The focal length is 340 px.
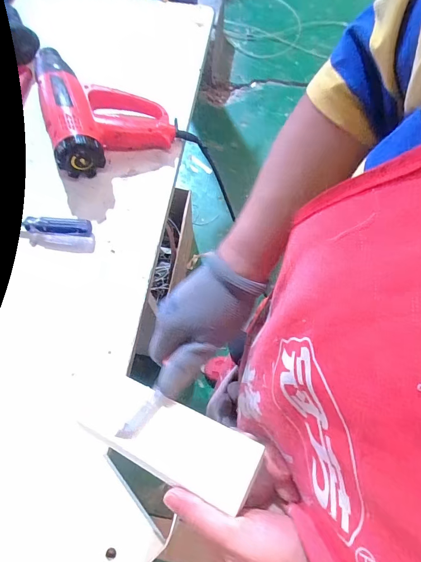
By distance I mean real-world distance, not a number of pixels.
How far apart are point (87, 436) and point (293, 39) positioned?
7.681 ft

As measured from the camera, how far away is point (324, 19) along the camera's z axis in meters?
2.13

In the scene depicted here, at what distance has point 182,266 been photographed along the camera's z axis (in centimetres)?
129.2

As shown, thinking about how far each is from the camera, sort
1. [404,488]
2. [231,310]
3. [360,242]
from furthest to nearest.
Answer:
1. [231,310]
2. [360,242]
3. [404,488]

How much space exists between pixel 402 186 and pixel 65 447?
0.42 meters

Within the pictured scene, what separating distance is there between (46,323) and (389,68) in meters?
0.46

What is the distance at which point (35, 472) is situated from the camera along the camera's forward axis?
1.254 feet

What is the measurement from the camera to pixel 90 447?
1.302 feet

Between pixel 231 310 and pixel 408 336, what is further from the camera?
pixel 231 310

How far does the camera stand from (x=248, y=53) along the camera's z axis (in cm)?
187.2

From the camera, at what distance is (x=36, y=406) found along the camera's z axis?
417 mm

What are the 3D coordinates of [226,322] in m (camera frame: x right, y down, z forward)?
(0.013, 0.033, 0.270)

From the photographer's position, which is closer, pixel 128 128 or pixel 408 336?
pixel 408 336

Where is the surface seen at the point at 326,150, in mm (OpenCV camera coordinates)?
(91, -102, 265)

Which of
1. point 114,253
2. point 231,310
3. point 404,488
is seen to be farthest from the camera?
point 114,253

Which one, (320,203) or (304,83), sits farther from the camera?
(304,83)

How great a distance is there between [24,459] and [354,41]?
514 mm

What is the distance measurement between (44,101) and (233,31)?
1.81 m

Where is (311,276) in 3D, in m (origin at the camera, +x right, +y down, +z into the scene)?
(0.058, -0.002, 0.193)

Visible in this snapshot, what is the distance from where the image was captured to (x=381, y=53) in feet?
0.73

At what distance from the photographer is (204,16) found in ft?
2.20

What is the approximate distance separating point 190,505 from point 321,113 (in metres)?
0.29

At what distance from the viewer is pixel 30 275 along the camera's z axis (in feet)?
1.77
